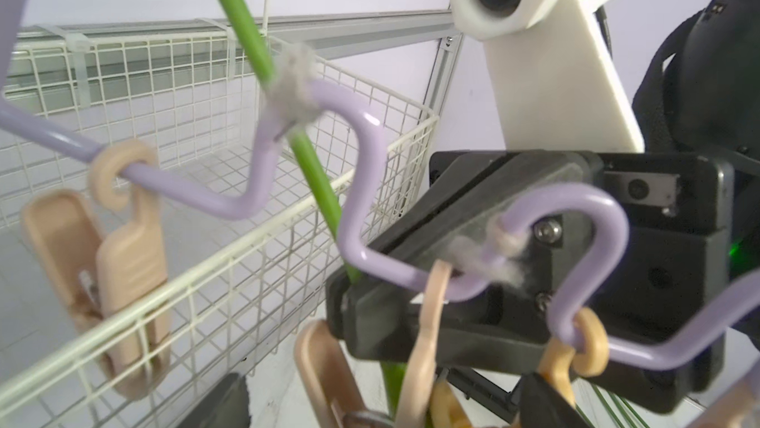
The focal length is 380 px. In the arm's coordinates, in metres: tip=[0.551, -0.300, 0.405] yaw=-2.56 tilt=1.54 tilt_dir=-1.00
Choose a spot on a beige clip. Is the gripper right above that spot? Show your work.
Beige clip: at (372, 420)
Going straight down, the gripper lands at: (388, 394)
Offset right in the picture: about -0.004 m
Offset up in the picture: about -0.007 m
Picture right, in the arm's axes = (cos(yaw), sin(yaw)) = (cos(-2.56), sin(-2.56)) = (-0.836, -0.549)
Picture up, in the arm's axes = (-sin(yaw), cos(yaw)) = (0.549, -0.836)
Move = offset right * picture right + offset up * picture up = -0.004 * (-0.836, -0.549) + (-0.007) * (0.549, -0.836) = (0.000, 0.008) m
Target = tip + move = (0.551, -0.300) + (0.000, 0.008) = (0.551, -0.292) m
Length of the move = sqrt(0.000^2 + 0.008^2) = 0.008 m
Lined up (within 0.02 m)? 0.008 < 0.02, so yes
